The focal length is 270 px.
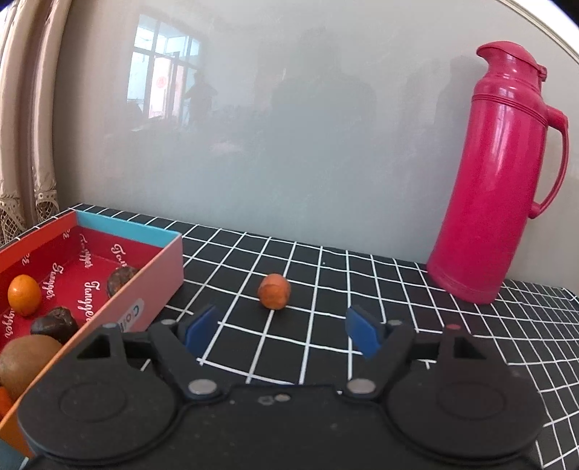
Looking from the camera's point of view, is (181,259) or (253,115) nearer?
(181,259)

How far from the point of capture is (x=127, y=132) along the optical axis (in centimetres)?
40.9

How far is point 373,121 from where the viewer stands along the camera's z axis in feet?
1.157

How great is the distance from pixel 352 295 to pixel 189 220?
12.27 inches

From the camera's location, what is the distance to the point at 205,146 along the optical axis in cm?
40.4

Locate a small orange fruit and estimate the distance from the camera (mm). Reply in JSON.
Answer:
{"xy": [274, 291], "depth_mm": 251}

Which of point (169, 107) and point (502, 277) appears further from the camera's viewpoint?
point (169, 107)

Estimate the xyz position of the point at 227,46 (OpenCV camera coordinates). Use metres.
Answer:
(-0.088, -0.315, 0.331)

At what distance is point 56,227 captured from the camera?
0.234 metres

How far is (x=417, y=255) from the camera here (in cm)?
42.0

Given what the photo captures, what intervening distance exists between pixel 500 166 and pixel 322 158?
25.9 centimetres

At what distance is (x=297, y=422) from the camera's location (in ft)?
0.152

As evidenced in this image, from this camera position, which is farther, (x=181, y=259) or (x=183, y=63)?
(x=183, y=63)

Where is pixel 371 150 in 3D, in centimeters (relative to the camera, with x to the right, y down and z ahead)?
(13.1, -14.3, 37.1)

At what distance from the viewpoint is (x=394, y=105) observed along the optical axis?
1.103 ft

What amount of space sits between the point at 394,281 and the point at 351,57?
331 millimetres

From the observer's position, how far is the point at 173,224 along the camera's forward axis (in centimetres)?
40.6

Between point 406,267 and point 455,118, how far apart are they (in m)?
0.253

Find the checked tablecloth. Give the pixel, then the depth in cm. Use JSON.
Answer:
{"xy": [399, 300], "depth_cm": 30.4}
